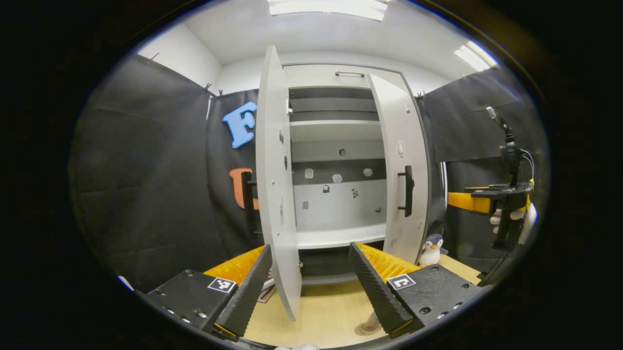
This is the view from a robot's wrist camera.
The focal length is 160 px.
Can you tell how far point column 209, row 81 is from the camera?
1127 millimetres
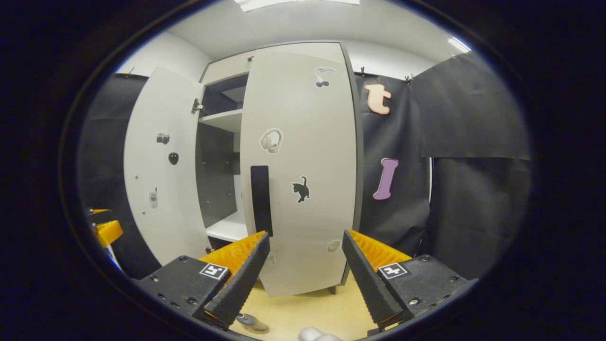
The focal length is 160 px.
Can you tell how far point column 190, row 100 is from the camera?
324 millimetres
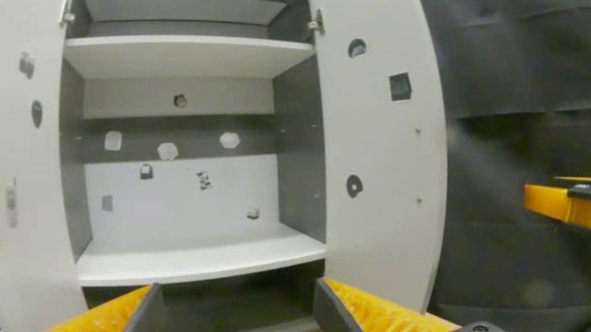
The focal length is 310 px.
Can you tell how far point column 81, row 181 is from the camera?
538 millimetres
